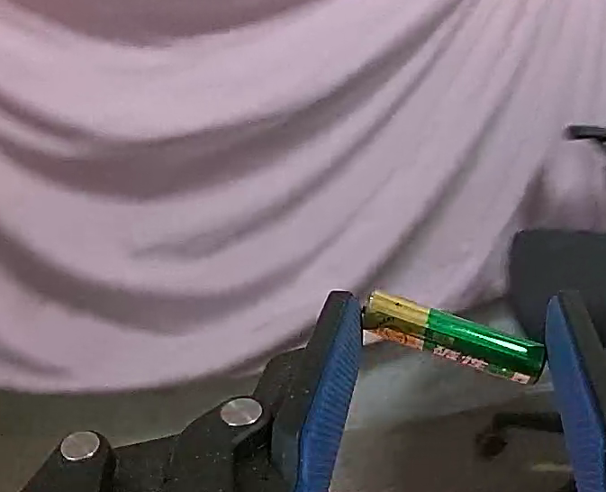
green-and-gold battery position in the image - [456, 336]
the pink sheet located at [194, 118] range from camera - 91.9 cm.
